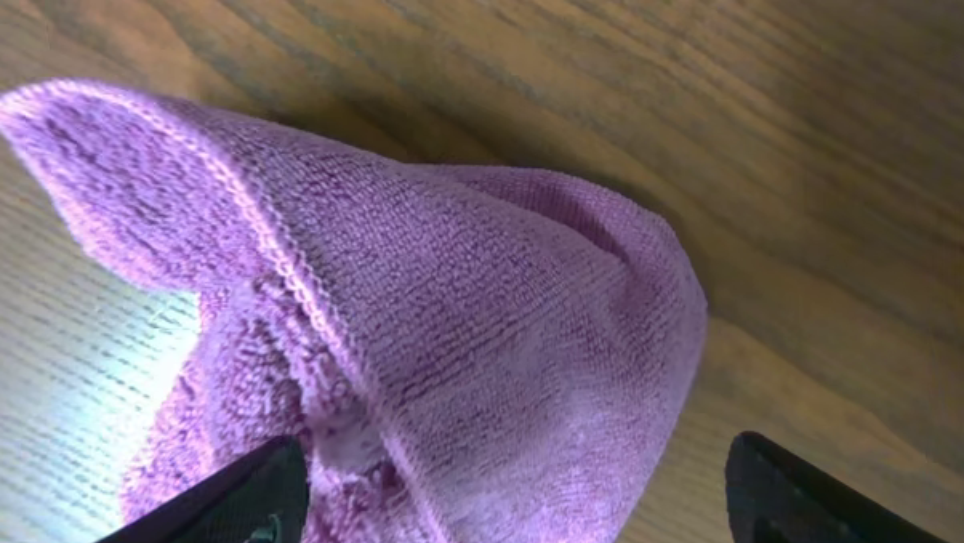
1. If I wanted my jaws lined up with the cloth near <465, 321>, how far would I slide sideways?
left by 0.8 centimeters
2. What's the forward offset of the cloth near <465, 321> from the fingertips along the tool axis?
1.6 centimeters
3. Going by the picture from the wrist, should the gripper shift up or shift down to point at the cloth near <465, 321>?
up
